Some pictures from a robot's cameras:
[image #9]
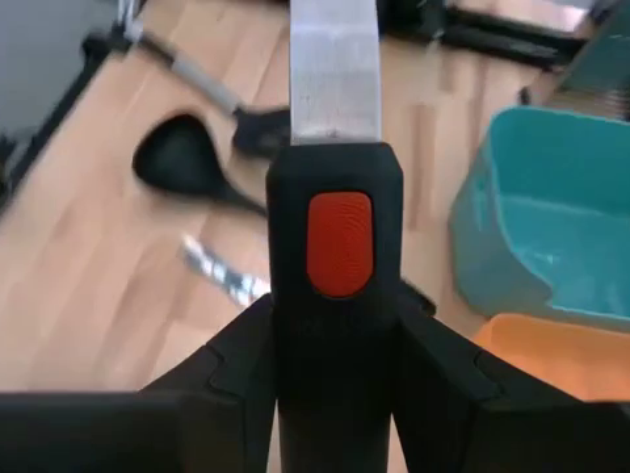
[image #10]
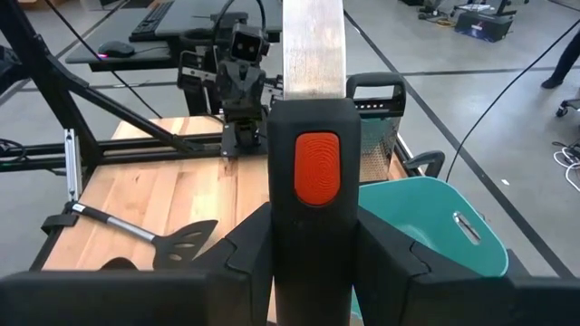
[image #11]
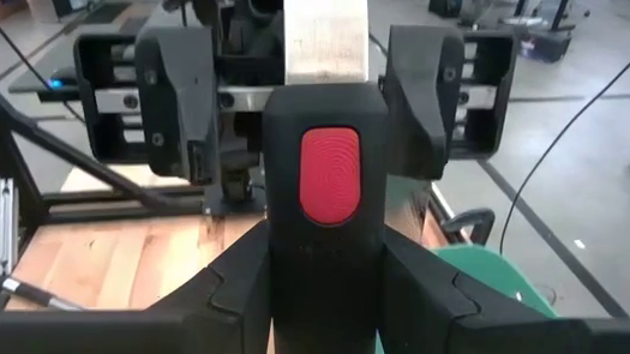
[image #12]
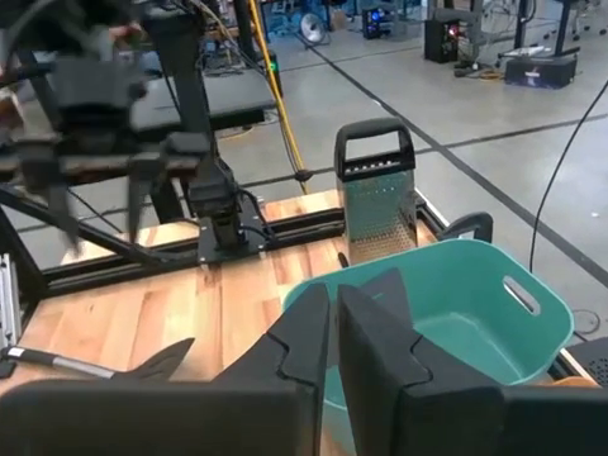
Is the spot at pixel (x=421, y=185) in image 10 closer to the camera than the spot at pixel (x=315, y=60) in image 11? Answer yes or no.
no
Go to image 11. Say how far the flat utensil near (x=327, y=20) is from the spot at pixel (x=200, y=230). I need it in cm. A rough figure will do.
65
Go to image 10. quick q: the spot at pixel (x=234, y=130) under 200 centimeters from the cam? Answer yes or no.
yes
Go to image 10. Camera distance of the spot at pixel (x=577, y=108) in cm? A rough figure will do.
228
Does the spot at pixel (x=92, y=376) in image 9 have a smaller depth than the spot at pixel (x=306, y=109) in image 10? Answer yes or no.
no
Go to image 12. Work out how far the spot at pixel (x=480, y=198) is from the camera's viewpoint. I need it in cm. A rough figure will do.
243
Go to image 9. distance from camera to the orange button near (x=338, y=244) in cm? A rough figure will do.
8
